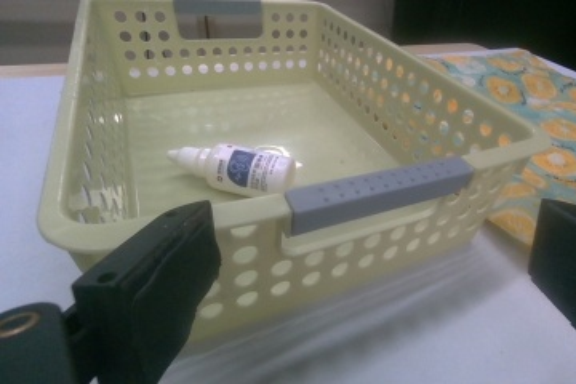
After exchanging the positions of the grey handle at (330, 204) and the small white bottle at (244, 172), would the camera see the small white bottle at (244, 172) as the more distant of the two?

No

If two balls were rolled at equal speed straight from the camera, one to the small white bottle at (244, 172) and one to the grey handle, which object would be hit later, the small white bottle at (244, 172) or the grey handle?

The small white bottle

